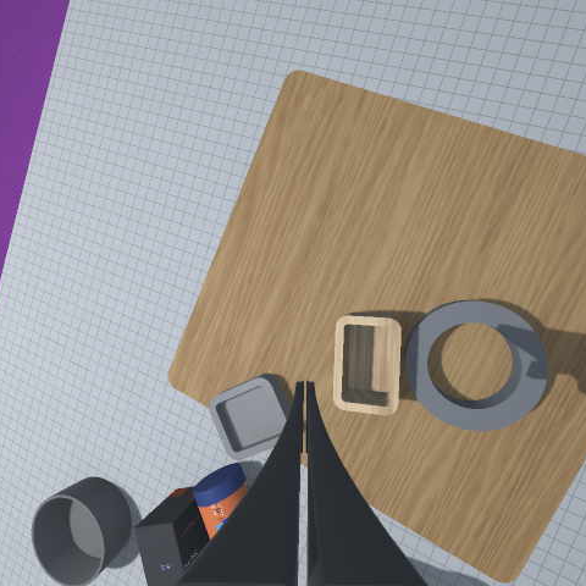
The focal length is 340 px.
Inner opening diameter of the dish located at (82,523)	10.0 cm
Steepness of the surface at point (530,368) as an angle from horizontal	0 degrees
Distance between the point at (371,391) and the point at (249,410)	13.4 cm
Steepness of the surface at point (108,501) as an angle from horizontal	86 degrees
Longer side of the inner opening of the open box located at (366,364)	6.9 cm
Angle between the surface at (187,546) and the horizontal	90 degrees
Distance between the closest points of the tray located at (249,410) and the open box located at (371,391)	6.3 cm
